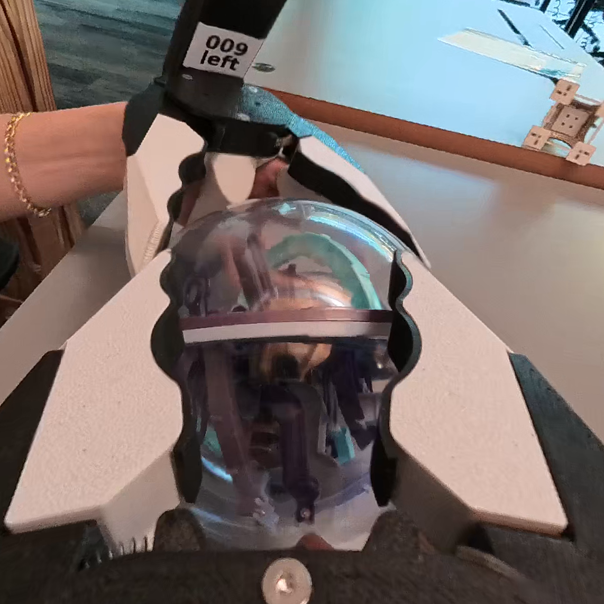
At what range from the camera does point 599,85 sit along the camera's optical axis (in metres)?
0.889

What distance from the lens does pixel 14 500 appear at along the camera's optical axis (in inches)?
2.42

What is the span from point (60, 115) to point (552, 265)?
466mm

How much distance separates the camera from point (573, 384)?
0.344 meters

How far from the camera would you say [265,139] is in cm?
23.3

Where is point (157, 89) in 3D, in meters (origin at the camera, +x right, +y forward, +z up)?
(-0.076, 0.216, 0.112)

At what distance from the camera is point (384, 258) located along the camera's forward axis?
0.149m

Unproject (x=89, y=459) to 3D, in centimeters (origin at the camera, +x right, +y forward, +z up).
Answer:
(-3.4, 6.7, -2.5)

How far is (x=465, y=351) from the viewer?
9.1 centimetres

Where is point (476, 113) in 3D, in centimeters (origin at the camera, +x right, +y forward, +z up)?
(26.4, 65.0, 28.9)

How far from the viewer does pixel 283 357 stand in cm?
13.9

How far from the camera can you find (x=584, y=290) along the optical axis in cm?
43.2

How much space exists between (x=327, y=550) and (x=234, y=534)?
0.402ft

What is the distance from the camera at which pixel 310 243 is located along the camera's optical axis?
5.74 inches
